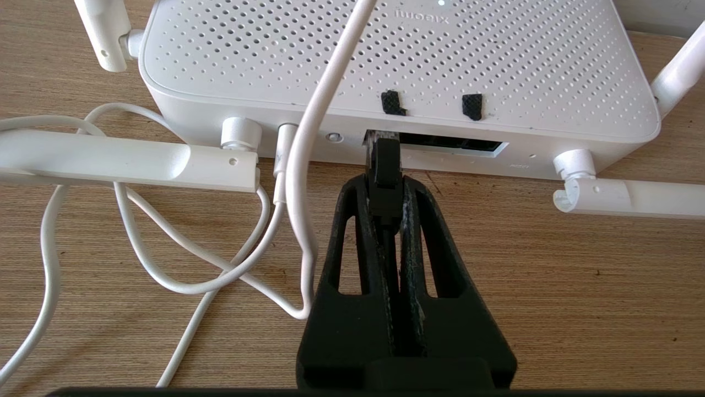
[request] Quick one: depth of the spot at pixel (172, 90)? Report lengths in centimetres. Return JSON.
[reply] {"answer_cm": 12.7}
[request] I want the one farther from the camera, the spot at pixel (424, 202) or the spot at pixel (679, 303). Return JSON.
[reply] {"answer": "spot at pixel (679, 303)"}
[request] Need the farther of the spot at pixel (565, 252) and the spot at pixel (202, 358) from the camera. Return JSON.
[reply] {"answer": "spot at pixel (565, 252)"}
